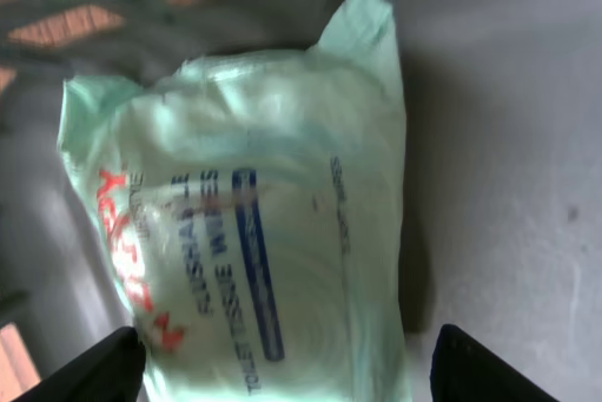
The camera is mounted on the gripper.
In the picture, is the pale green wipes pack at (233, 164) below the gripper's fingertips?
no
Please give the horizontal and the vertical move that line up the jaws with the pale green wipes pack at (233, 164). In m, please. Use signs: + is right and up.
(-0.005, 0.049)
